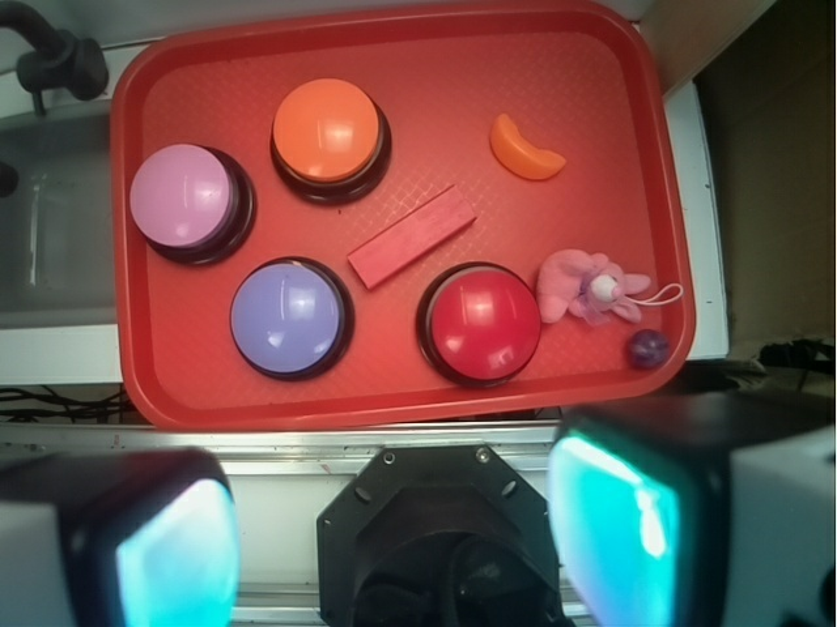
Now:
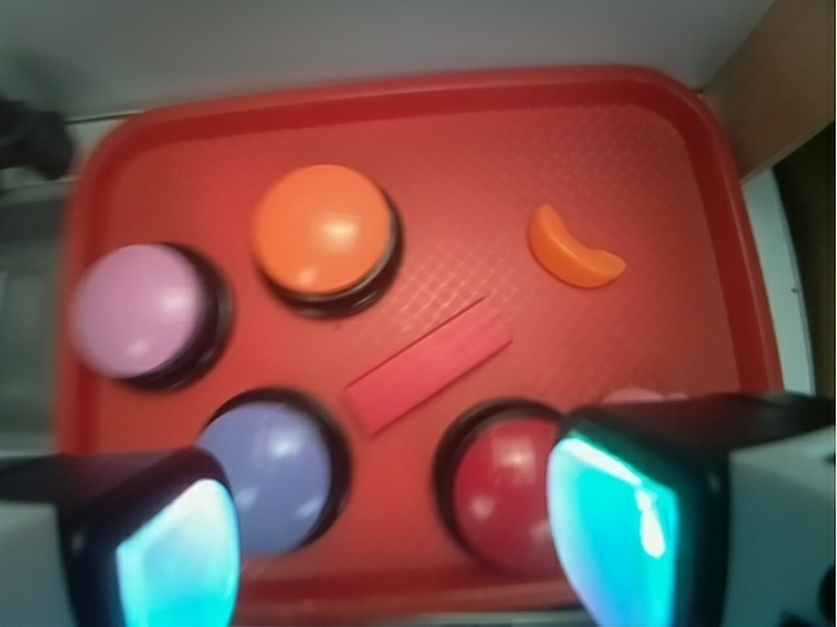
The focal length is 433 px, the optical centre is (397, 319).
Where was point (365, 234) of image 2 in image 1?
[360, 135]
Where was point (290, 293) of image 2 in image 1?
[302, 182]
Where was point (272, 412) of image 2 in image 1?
[294, 269]
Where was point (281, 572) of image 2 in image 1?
[302, 398]
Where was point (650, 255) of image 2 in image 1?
[588, 155]
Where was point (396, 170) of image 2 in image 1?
[383, 86]
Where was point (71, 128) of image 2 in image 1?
[99, 55]
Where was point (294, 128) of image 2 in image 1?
[296, 51]
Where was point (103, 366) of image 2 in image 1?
[156, 242]
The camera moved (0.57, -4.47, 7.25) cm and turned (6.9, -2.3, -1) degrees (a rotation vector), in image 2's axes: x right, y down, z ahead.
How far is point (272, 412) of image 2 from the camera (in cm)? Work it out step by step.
In image 1: (294, 269)
Lens distortion: small
With the camera's turn undone = (294, 269) rotated by (-6.9, 2.3, 1) degrees = (313, 320)
Disparity in y = 320 - 412 = -92 px
Pixels from centre = 320 - 319 = 1 px
Depth = (focal length · move down - pixels from centre · move ahead) / disparity = (433 · (-4.47) - 1 · 7.25) / (-92) = (-1935.51 - 7.25) / (-92) = -1942.76 / (-92) = 21.1 cm
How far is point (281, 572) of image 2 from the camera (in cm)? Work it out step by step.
In image 1: (302, 398)
Lens distortion: too large to triangulate
Estimated depth ≈ 22.2 cm
